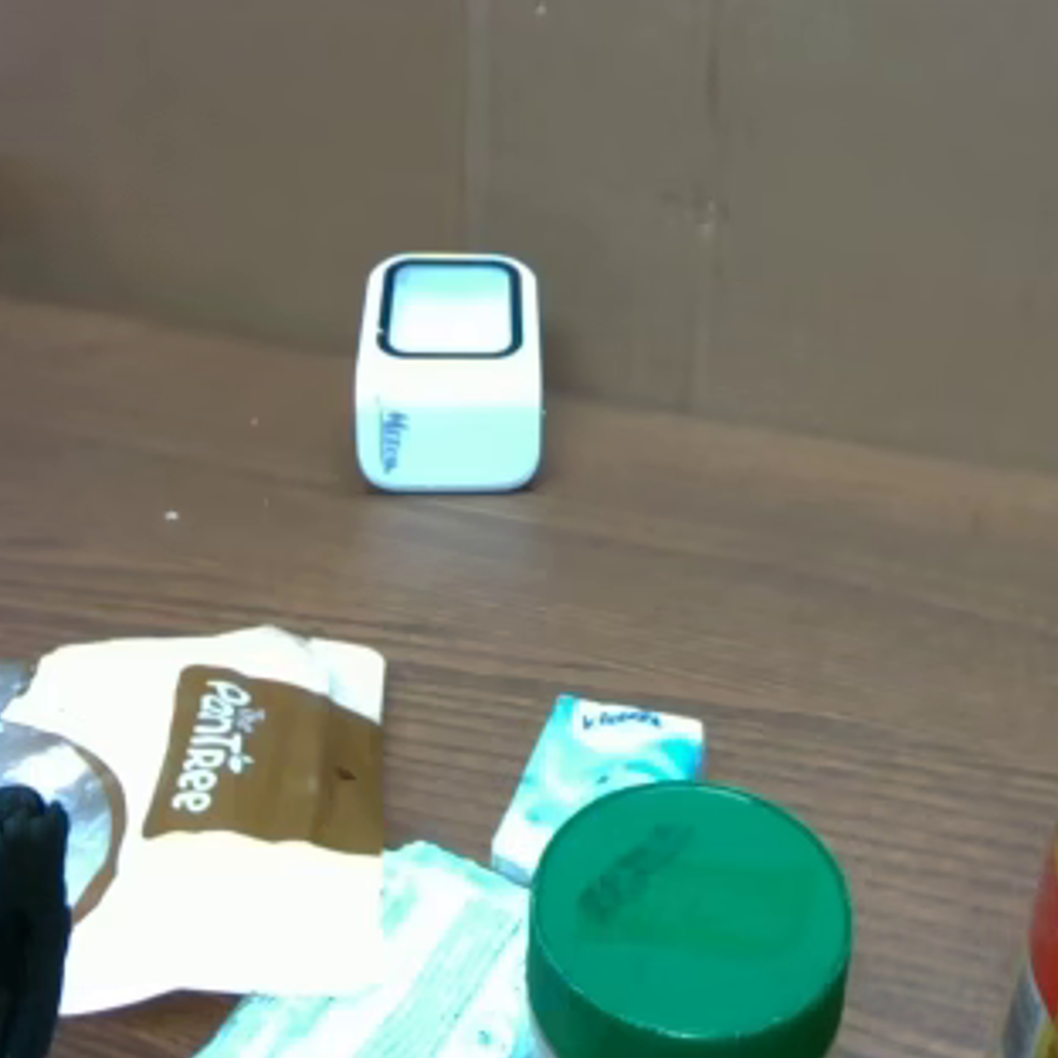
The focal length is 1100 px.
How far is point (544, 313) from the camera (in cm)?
66.2
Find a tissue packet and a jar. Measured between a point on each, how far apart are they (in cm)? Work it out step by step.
Tissue packet: pixel (612, 747), depth ~ 34.3 cm
Jar: pixel (690, 917), depth ~ 21.5 cm
Difference across the image ~ 1.9 cm
Depth difference = 34.3 - 21.5 = 12.8 cm
Straight-line distance = sqrt(difference across the image**2 + depth difference**2) = sqrt(1.9**2 + 12.8**2) = 12.9 cm
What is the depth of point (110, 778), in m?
0.30
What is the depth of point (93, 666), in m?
0.34
